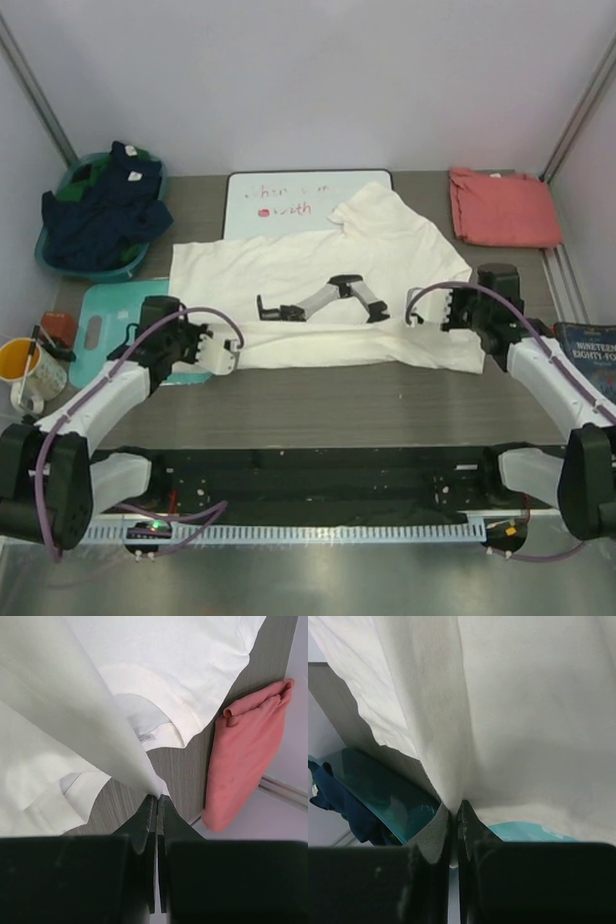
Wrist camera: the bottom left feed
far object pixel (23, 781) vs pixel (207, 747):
Pixel (207, 747)
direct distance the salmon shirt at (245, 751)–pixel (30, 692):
32.6cm
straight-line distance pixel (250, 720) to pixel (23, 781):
29.2cm
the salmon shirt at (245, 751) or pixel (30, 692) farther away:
The salmon shirt at (245, 751)
